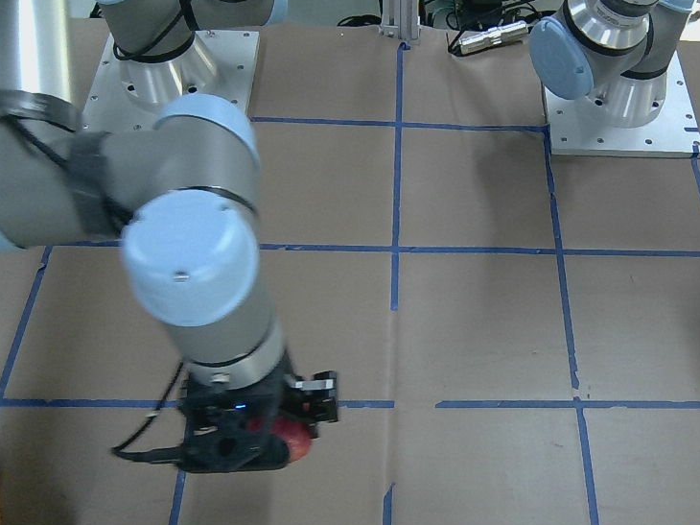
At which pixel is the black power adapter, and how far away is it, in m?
(480, 7), 2.256 m
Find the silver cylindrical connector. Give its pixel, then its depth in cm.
(509, 34), 118.6 cm
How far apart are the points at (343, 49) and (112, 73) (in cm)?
38.1
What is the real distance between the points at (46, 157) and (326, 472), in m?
0.478
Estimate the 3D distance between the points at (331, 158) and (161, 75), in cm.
28.3
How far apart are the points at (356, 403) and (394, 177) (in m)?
0.372
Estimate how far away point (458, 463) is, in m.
0.820
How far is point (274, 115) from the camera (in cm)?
109.0
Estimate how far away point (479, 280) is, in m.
0.948
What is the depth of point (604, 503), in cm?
80.3
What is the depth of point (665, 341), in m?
0.915
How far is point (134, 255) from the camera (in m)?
0.402
